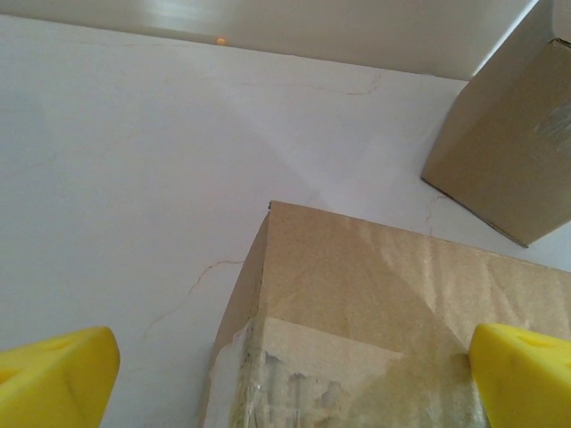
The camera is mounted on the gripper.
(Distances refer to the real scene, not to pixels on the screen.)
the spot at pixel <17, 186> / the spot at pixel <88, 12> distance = 0.255 metres
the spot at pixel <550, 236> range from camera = 0.387 metres
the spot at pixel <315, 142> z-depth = 0.370 metres
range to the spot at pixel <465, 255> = 0.115 metres
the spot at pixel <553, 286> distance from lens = 0.116 metres
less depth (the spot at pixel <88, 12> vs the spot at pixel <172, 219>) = the spot at pixel <172, 219>
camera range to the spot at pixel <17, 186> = 0.252 metres
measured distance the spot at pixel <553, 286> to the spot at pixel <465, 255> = 0.033 metres
